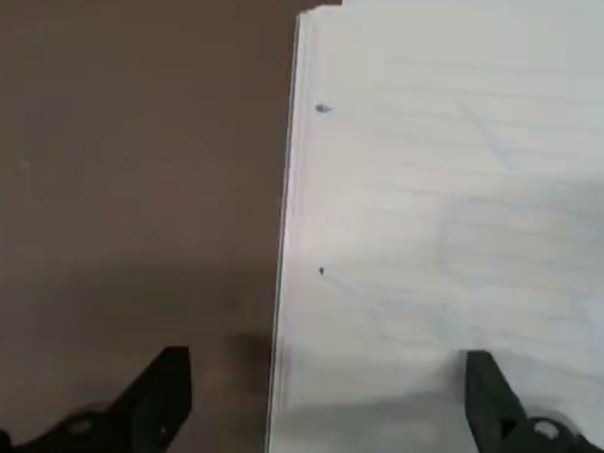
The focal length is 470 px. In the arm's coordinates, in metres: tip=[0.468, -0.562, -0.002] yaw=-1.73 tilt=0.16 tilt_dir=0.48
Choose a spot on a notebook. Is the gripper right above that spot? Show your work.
Notebook: pixel (511, 210)
Spot straight below the gripper: (330, 356)
Gap right in the image ≈ 0.058 m
Gap up in the image ≈ 0.049 m
Image right, in the arm's axes = (cos(yaw), sin(yaw)) = (cos(-1.73), sin(-1.73)) = (-0.159, -0.987)
Image up, in the arm's axes = (-sin(yaw), cos(yaw)) = (0.987, -0.159)
Move = gap right × image right + gap up × image up = 0.058 × (-0.159, -0.987) + 0.049 × (0.987, -0.159) = (0.039, -0.065) m
Goal = tip + move = (0.468, -0.562) + (0.039, -0.065) = (0.507, -0.627) m
Distance to move = √(0.039² + (-0.065)²) = 0.076 m
Lined up (within 0.02 m)? 0.076 ≥ 0.02, so no
